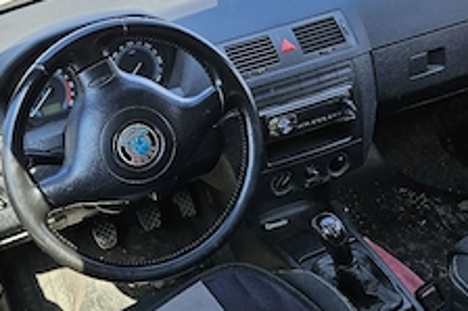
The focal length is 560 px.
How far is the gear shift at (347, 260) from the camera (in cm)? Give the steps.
Edge pixels: (317, 215), (369, 305)
Real size: about 17.8 cm
Apparent size = sqrt((369 - 317)^2 + (305 - 215)^2) = 104 px
Distance from the camera = focal length * real size / apparent size = 560 * 17.8 / 104 = 95.8 cm
